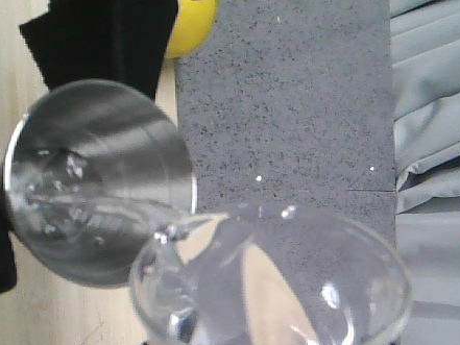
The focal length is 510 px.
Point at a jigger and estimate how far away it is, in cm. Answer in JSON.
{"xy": [97, 173], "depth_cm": 13.2}
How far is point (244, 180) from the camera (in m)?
0.43
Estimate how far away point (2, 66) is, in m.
0.28
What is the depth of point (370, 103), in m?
0.58
